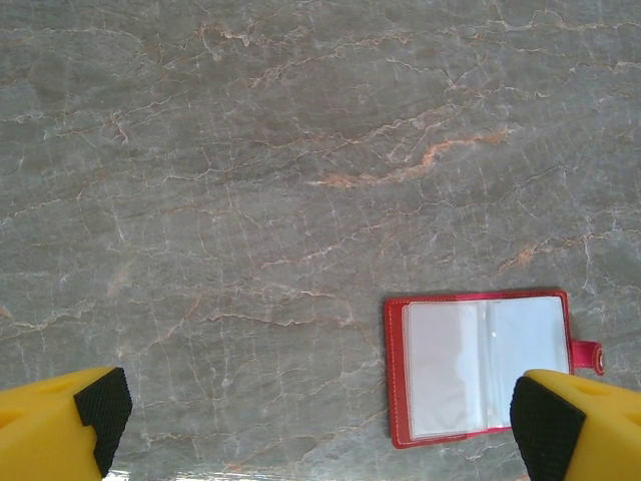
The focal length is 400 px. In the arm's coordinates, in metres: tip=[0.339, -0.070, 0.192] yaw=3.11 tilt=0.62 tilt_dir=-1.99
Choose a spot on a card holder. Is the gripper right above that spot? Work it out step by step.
Card holder: pixel (459, 350)
Spot straight below the gripper: (255, 322)
Error right in the picture ≈ 0.148 m
Error up in the picture ≈ -0.023 m
Picture right, in the arm's axes = (cos(yaw), sin(yaw)) = (cos(3.11), sin(3.11)) = (-1.000, 0.032)
Picture up, in the arm's axes = (-sin(yaw), cos(yaw)) = (-0.032, -1.000)
Move = error right × picture right + error up × picture up = 0.148 × (-1.000, 0.032) + (-0.023) × (-0.032, -1.000) = (-0.147, 0.028) m
Target = tip + move = (0.339, -0.070) + (-0.147, 0.028) = (0.192, -0.042) m
Distance to move = √((-0.147)² + 0.028²) = 0.150 m
Lined up (within 0.02 m)? 0.150 ≥ 0.02, so no
